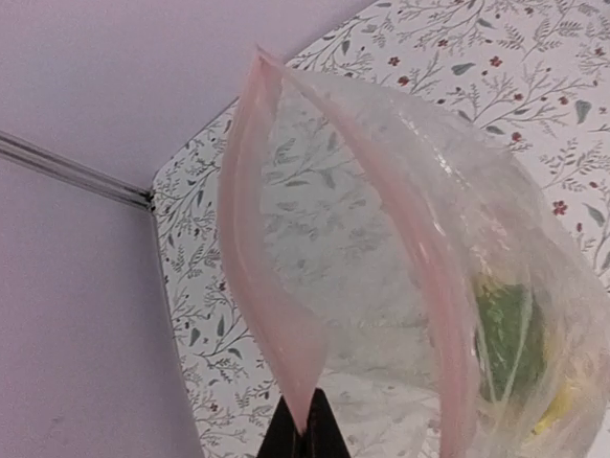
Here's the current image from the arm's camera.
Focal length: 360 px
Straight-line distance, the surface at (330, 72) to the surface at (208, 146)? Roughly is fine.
0.25m.

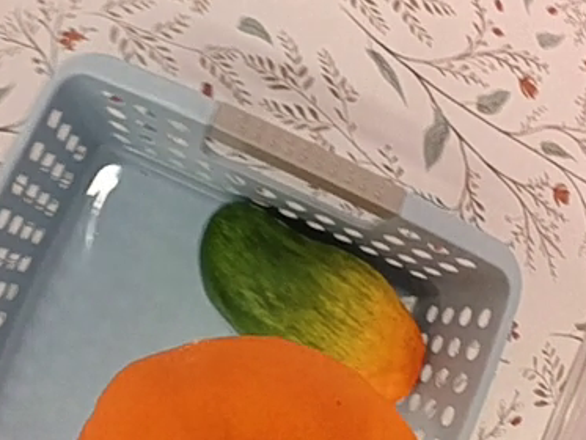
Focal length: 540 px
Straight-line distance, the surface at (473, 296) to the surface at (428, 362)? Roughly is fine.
0.04m.

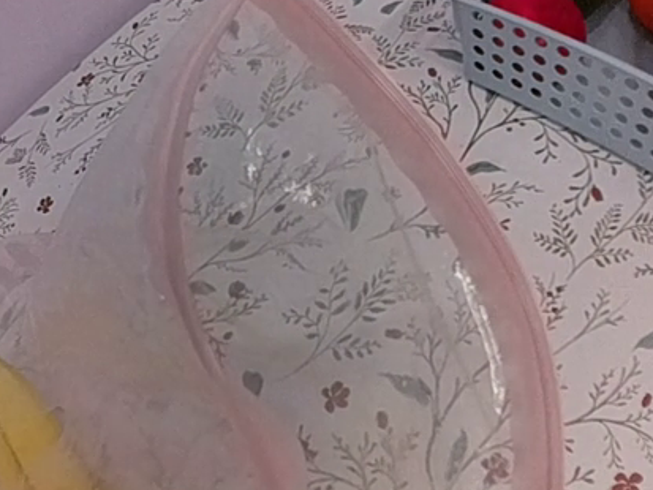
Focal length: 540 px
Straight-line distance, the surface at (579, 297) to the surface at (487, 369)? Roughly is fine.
0.07m.

